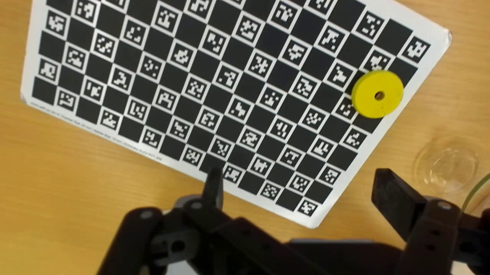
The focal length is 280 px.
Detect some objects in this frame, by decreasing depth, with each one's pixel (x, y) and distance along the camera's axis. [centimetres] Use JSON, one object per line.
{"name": "clear glass cup", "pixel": [445, 165], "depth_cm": 26.0}
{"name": "black white checkerboard", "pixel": [259, 91], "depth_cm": 23.3}
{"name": "yellow round disc", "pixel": [376, 94], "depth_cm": 22.2}

